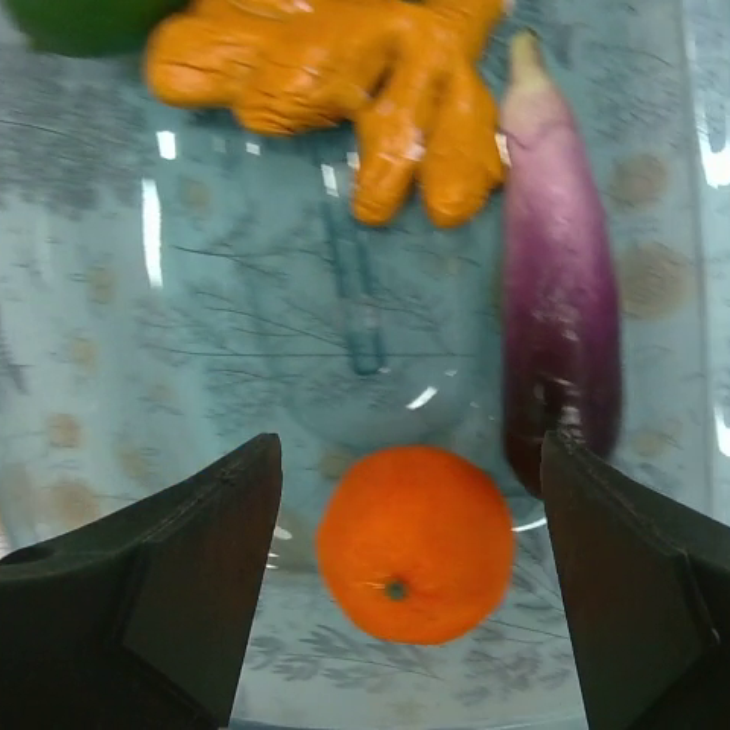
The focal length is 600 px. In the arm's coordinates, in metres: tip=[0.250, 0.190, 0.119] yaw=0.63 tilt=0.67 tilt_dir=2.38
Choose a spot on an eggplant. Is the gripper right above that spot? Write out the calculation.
Eggplant: pixel (561, 323)
Where the gripper would land: (450, 362)
Gap right in the image ≈ 0.042 m
Gap up in the image ≈ 0.022 m
Image right, in the arm's axes = (cos(yaw), sin(yaw)) = (cos(0.63), sin(0.63)) = (0.808, 0.589)
Image up, in the arm's axes = (-sin(yaw), cos(yaw)) = (-0.589, 0.808)
Move = gap right · image right + gap up · image up = 0.042 · (0.808, 0.589) + 0.022 · (-0.589, 0.808) = (0.021, 0.043) m
New position = tip + move = (0.250, 0.190) + (0.021, 0.043) = (0.271, 0.233) m
Distance to move = √(0.021² + 0.043²) = 0.048 m
Lined up (within 0.02 m)? 0.048 ≥ 0.02, so no
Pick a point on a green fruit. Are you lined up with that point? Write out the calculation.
Green fruit: pixel (82, 29)
Where the gripper would land: (450, 362)
Gap right in the image ≈ -0.121 m
Gap up in the image ≈ 0.122 m
Image right, in the arm's axes = (cos(yaw), sin(yaw)) = (cos(0.63), sin(0.63)) = (0.808, 0.589)
Image up, in the arm's axes = (-sin(yaw), cos(yaw)) = (-0.589, 0.808)
Move = gap right · image right + gap up · image up = -0.121 · (0.808, 0.589) + 0.122 · (-0.589, 0.808) = (-0.170, 0.027) m
New position = tip + move = (0.250, 0.190) + (-0.170, 0.027) = (0.080, 0.217) m
Distance to move = √((-0.170)² + 0.027²) = 0.172 m
Lined up (within 0.02 m)? 0.172 ≥ 0.02, so no
